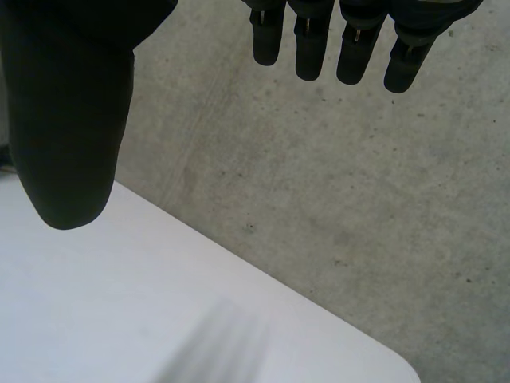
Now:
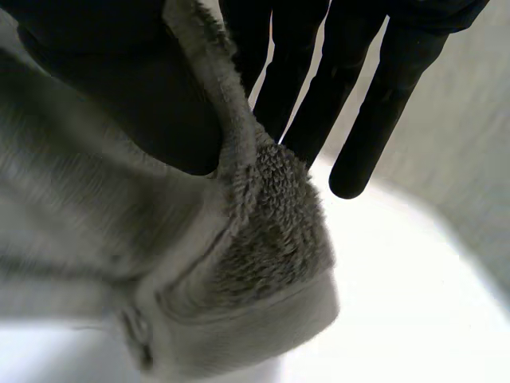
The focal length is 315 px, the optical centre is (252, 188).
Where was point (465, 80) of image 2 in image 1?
[427, 246]
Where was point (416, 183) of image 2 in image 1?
[390, 336]
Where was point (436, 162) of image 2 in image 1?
[407, 317]
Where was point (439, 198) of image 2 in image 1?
[413, 353]
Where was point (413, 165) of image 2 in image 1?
[386, 317]
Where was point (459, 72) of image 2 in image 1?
[421, 238]
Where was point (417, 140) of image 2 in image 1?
[388, 295]
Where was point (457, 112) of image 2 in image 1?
[422, 272]
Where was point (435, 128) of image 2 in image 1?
[404, 285]
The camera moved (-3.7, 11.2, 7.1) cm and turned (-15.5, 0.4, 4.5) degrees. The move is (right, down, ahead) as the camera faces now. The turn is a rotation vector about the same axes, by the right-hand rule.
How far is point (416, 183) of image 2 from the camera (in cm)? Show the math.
Match in image 1: (390, 336)
Lens distortion: small
With the camera's turn undone = (390, 336) rotated by (15.5, -0.4, -4.5) degrees = (384, 232)
Parallax in y = 232 - 183 = 49 px
Pixels from centre = 232 - 188 = 44 px
Depth = (focal length × move down - pixels from centre × move ahead) / parallax = (315 × 11.2 - 44 × 7.1) / 49 = (3528 - 312.4) / 49 = 3215.6 / 49 = 65.6 cm
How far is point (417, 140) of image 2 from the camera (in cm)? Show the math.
Match in image 1: (388, 295)
Lens distortion: small
With the camera's turn undone = (388, 295) rotated by (15.5, -0.4, -4.5) degrees = (383, 196)
Parallax in y = 196 - 140 = 56 px
Pixels from centre = 196 - 188 = 8 px
Depth = (focal length × move down - pixels from centre × move ahead) / parallax = (315 × 11.2 - 8 × 7.1) / 56 = (3528 - 56.8) / 56 = 3471.2 / 56 = 62.0 cm
